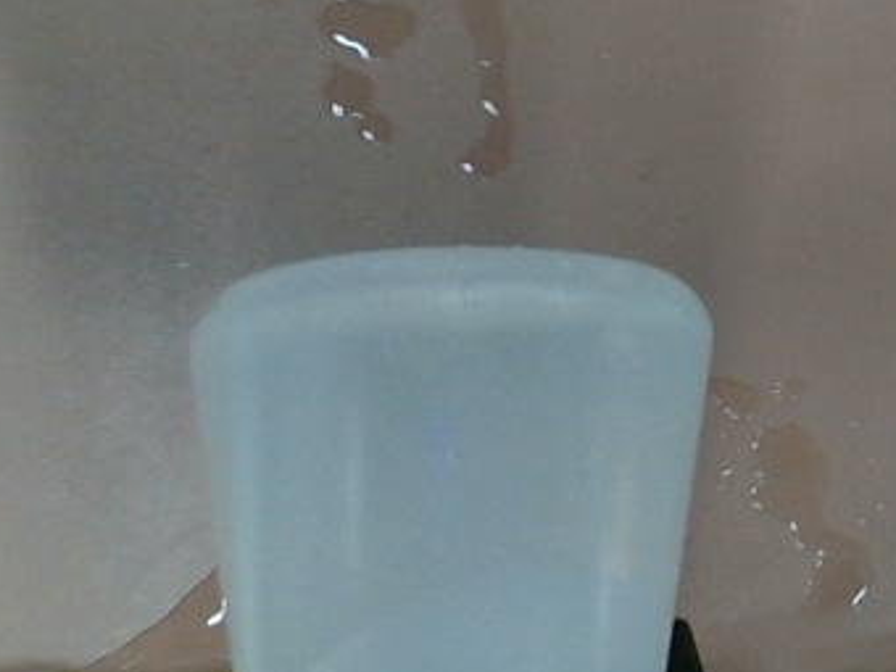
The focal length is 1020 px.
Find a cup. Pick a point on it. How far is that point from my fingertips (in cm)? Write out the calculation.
Where the fingertips would meet: pixel (487, 665), depth ≈ 16.4 cm
Cup: pixel (451, 436), depth ≈ 10.6 cm
Forward = object depth - fingertip depth = 10.6 - 16.4 = -5.8 cm
Right of the fingertips ≈ 0.0 cm
Down from the fingertips ≈ -4.5 cm
Total distance = √(forward² + right² + down²) = √((-5.8)² + 0.0² + (-4.5)²) = 7.3 cm
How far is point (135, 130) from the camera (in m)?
0.255
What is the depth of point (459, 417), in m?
0.106
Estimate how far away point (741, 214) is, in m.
0.322
